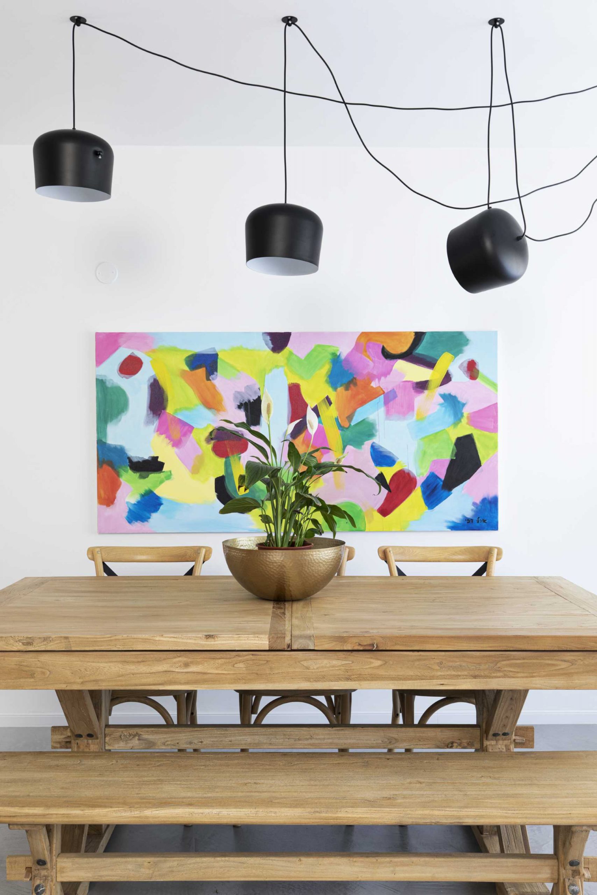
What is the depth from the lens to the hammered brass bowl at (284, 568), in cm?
204.5
